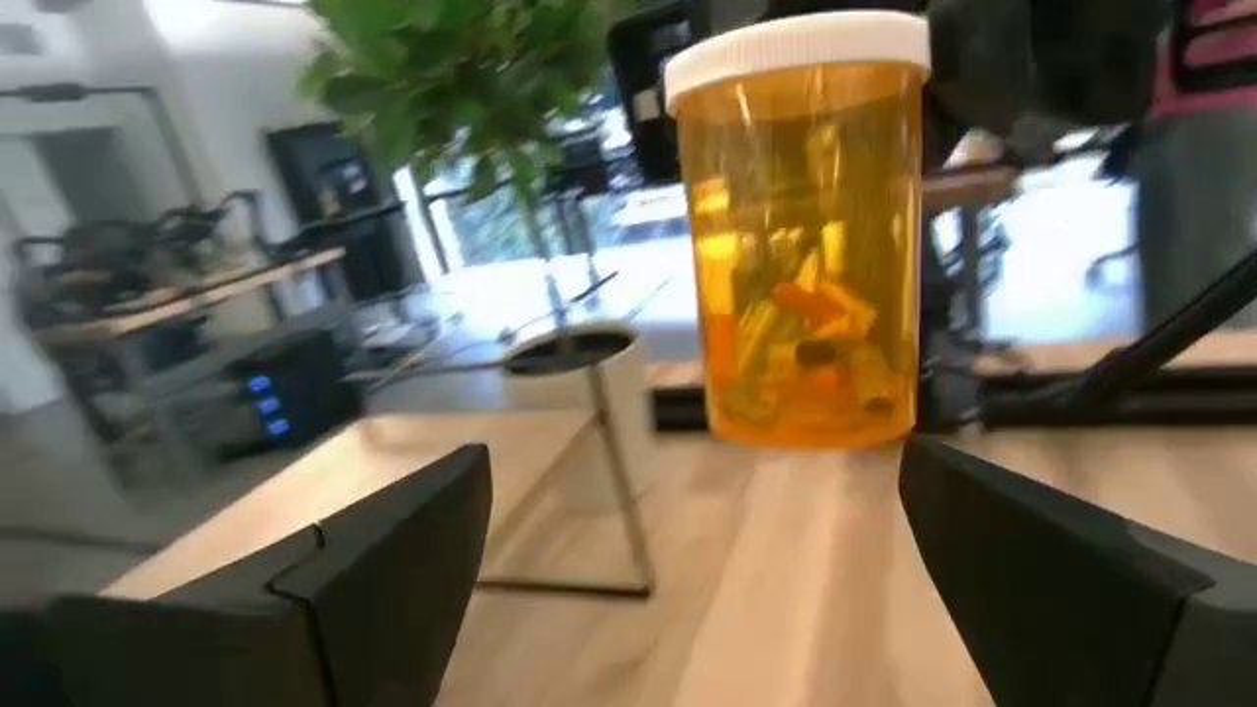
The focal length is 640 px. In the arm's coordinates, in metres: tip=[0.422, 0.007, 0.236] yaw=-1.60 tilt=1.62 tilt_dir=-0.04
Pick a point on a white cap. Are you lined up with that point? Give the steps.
White cap: at (853, 36)
Spot straight below the gripper: below the image
Error right in the image ≈ 0.035 m
Error up in the image ≈ 0.005 m
Image right, in the arm's axes = (cos(yaw), sin(yaw)) = (cos(-1.60), sin(-1.60)) = (-0.029, -1.000)
Image up, in the arm's axes = (-sin(yaw), cos(yaw)) = (1.000, -0.029)
Move = error right × image right + error up × image up = 0.035 × (-0.029, -1.000) + 0.005 × (1.000, -0.029) = (0.004, -0.035) m
Goal = tip + move = (0.422, 0.007) + (0.004, -0.035) = (0.426, -0.028) m
Distance to move = √(0.004² + (-0.035)²) = 0.035 m
Lined up (within 0.02 m)? 0.035 ≥ 0.02, so no
